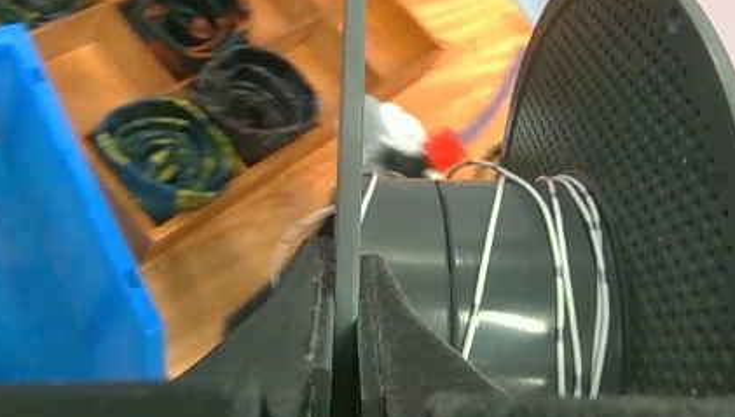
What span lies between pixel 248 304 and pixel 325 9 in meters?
0.270

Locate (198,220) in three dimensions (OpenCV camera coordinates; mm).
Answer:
(-120, 8, 529)

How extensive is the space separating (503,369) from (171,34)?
1.579ft

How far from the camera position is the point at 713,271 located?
0.128 metres

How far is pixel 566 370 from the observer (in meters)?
0.163

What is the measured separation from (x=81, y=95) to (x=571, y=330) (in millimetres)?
486

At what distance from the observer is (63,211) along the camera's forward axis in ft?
1.454

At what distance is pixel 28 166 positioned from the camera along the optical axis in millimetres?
472

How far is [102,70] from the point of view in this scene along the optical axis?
0.575m

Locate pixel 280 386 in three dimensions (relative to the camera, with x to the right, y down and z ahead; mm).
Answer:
(-9, 19, 81)

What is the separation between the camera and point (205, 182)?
52.5 centimetres

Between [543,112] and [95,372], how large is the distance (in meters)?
0.368

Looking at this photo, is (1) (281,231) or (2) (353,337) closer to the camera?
(2) (353,337)

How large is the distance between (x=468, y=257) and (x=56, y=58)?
482 mm

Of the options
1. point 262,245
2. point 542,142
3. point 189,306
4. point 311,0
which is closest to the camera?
point 542,142

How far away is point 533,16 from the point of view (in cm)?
95.2

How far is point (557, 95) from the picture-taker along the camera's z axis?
0.198 m

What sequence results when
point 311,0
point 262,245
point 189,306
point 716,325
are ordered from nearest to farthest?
point 716,325 → point 189,306 → point 262,245 → point 311,0

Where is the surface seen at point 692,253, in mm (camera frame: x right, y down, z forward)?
(57, 8, 135)

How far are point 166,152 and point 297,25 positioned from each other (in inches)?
6.99

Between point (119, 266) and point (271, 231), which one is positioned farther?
point (271, 231)

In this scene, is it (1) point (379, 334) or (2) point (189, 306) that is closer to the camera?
(1) point (379, 334)

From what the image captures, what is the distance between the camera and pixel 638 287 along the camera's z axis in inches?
6.02
